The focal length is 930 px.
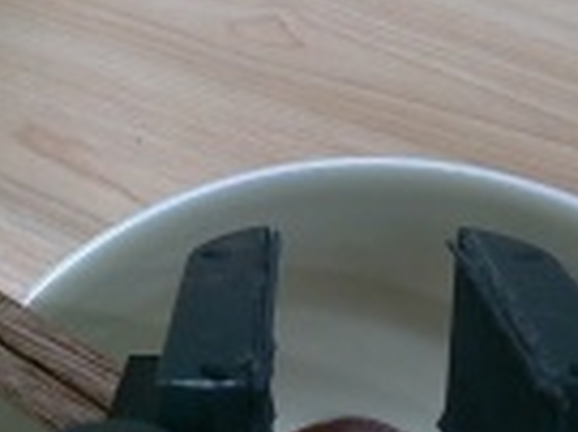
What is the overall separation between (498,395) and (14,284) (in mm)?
143

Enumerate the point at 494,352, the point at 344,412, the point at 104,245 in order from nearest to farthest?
the point at 494,352 → the point at 104,245 → the point at 344,412

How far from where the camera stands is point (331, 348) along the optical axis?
15.8 cm

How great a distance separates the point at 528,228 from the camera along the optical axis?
0.136m

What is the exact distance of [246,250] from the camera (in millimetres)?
103

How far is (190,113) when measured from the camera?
233mm

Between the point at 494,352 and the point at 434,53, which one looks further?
the point at 434,53

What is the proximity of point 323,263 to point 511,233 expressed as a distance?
0.029 meters

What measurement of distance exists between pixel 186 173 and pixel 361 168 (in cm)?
9.3

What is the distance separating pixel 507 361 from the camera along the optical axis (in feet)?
0.274

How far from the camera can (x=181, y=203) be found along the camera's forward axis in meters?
0.131

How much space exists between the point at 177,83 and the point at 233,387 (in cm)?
17.2

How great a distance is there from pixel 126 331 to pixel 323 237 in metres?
0.036

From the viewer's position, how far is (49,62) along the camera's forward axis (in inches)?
9.54

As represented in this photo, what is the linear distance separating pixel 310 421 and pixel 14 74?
129mm

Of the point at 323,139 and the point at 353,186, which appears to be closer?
the point at 353,186

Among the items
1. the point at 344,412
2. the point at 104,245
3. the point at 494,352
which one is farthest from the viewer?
the point at 344,412

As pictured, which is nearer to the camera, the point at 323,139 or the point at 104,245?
the point at 104,245

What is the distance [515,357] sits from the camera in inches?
3.19

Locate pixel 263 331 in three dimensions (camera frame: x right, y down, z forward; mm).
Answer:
(-2, 10, 84)

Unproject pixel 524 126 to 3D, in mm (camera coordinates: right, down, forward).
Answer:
(58, -22, 231)

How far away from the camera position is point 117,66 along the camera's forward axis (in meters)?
0.242

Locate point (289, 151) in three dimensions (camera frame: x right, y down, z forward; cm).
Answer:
(0.0, -1.5, 22.6)
